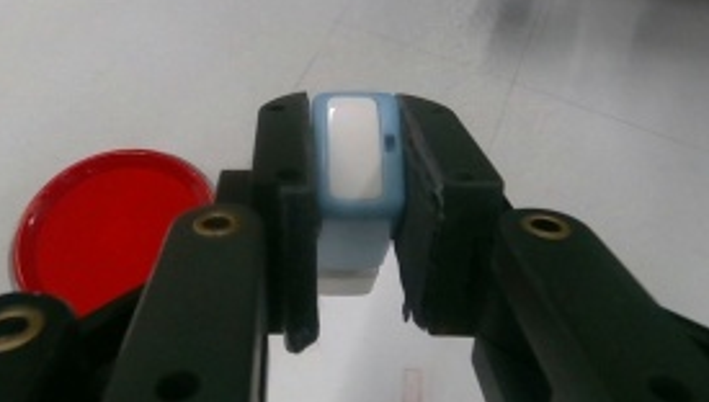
1. Check which of point <70, 81> and point <197, 315> is farther from the camera. Answer in JSON.
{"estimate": "point <70, 81>"}
2. Farther one, point <568, 130> or point <241, 202>? Answer in JSON.
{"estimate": "point <568, 130>"}
3. What's the camera's distance to point <241, 315>, in centimetres? Answer in JSON.
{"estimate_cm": 6.2}
4. Between point <241, 202> and point <199, 135>, how far is it, in centimetres? Answer in JSON.
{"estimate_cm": 16.1}
5. I want to know how far point <241, 117> is from the camera. (in centimetres) Answer in JSON.
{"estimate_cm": 24.8}
6. How far away does point <199, 135> sit from the point where this was shot, in centimetres? Answer in JSON.
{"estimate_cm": 24.1}
